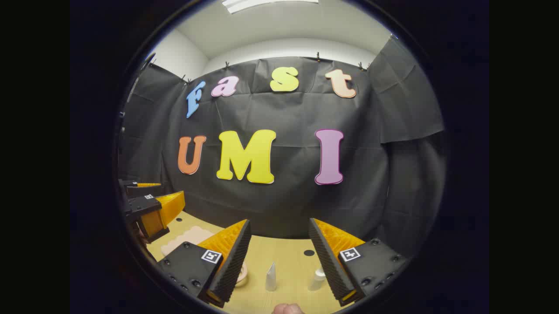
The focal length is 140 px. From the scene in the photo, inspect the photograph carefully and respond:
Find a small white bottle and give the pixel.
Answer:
(318,279)

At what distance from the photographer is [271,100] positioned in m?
0.829

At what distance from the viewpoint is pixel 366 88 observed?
700 millimetres

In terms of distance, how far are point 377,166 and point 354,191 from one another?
0.233 meters

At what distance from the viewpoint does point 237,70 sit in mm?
885

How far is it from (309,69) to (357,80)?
356 mm

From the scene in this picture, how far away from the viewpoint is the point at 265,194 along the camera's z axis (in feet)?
2.781

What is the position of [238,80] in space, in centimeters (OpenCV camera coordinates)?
(-30.0, -78.5, 88.2)

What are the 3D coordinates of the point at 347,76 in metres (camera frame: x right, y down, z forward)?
(0.509, -0.769, 0.726)

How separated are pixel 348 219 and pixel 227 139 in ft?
3.159

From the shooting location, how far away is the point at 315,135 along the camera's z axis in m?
0.777

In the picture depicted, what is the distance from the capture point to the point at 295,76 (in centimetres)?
80.0

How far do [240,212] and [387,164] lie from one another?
1019mm

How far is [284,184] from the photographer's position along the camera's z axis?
2.676 ft

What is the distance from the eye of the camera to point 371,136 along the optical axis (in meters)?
0.727

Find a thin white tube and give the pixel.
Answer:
[271, 277]
